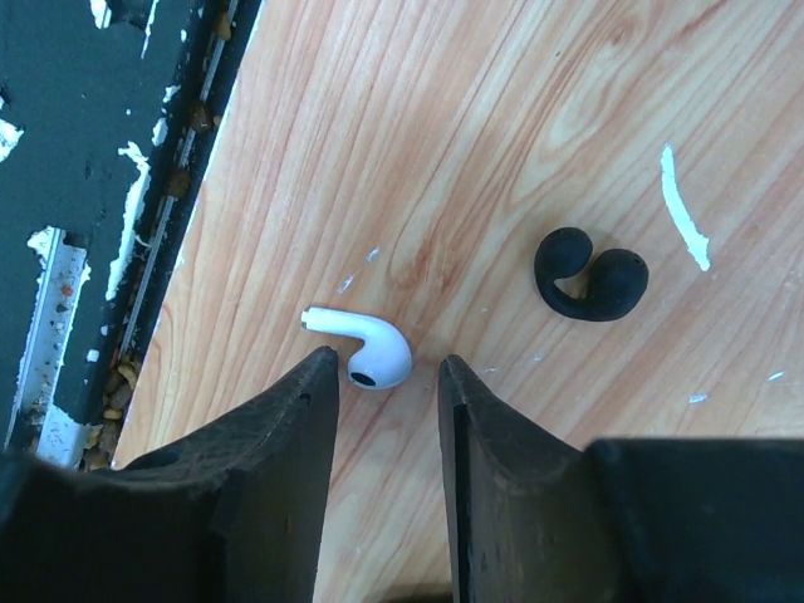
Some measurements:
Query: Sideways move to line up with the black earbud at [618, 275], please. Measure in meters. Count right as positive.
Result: +0.055
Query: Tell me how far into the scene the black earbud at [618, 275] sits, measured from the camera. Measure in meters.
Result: 0.125
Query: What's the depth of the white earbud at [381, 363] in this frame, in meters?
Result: 0.149
